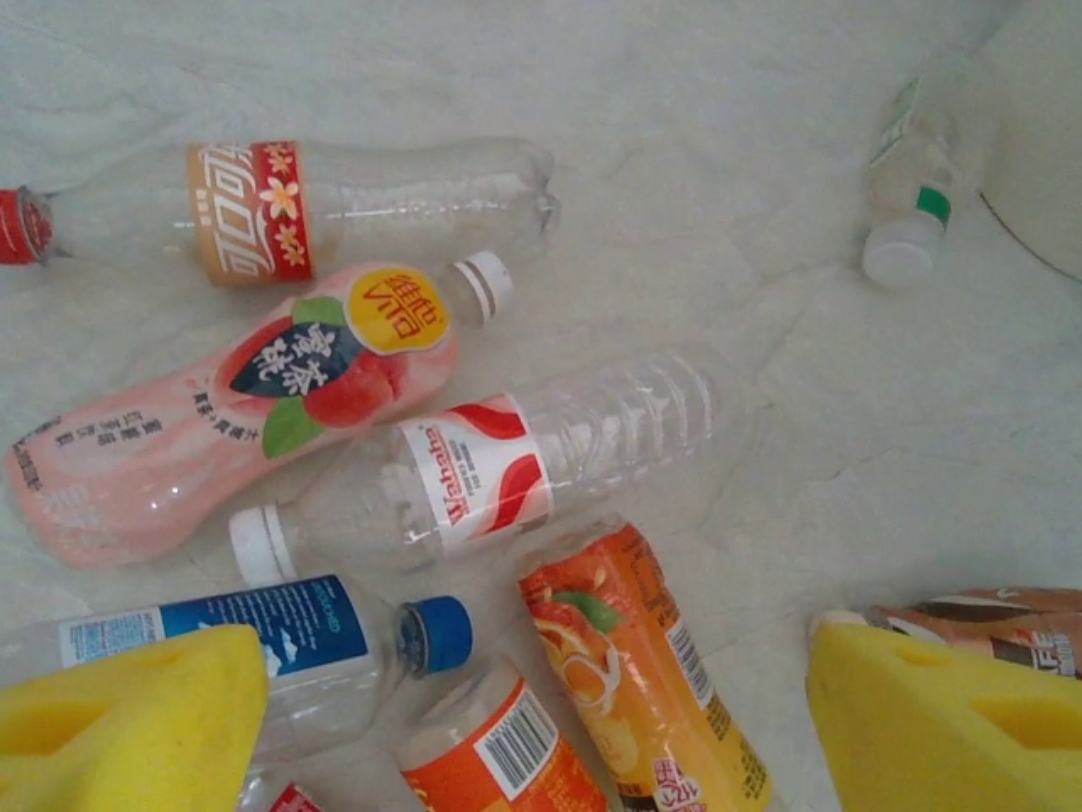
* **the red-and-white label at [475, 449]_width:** 47mm
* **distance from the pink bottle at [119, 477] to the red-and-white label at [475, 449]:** 126mm
